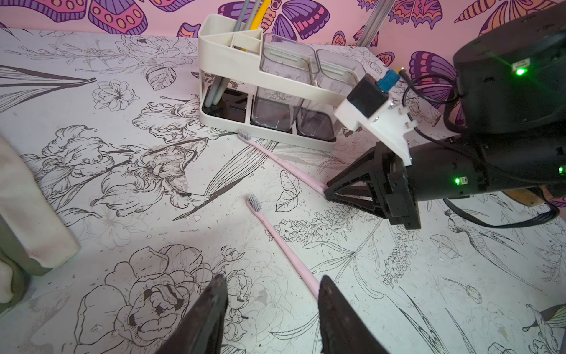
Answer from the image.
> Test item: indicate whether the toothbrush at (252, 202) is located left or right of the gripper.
In this image, the toothbrush at (252, 202) sits on the gripper's left.
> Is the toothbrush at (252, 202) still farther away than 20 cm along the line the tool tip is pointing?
no
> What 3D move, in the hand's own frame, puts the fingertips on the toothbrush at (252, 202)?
In the tool frame, the offset from the fingertips to the toothbrush at (252, 202) is 2.5 cm to the left, 4.5 cm down and 13.1 cm forward.
